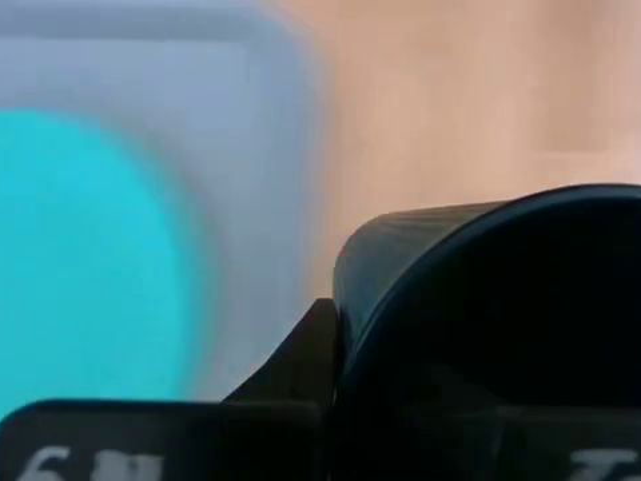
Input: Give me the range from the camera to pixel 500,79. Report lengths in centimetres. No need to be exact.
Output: about 29 centimetres
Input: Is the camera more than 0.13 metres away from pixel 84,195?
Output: yes
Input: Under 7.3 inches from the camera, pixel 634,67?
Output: no
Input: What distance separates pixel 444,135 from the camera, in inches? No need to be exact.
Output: about 11 inches
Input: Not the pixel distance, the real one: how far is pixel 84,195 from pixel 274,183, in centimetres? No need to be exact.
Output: about 13 centimetres
